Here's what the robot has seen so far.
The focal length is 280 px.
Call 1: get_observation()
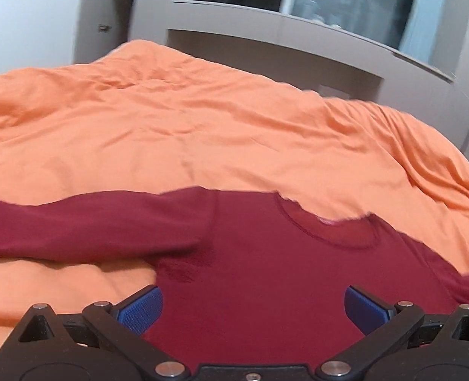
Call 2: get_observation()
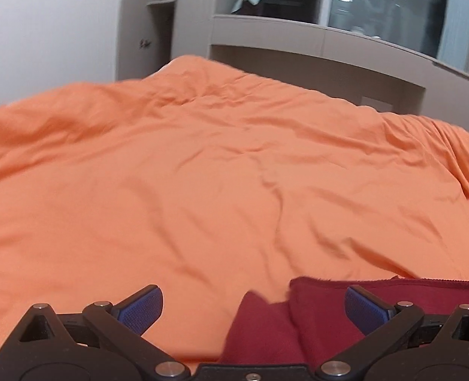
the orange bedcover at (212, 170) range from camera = 55.1cm
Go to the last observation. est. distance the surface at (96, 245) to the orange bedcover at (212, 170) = 28.7cm
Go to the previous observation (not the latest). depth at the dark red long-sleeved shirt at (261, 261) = 33.1cm
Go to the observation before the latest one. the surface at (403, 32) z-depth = 181.1cm
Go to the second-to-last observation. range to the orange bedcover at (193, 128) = 69.2cm
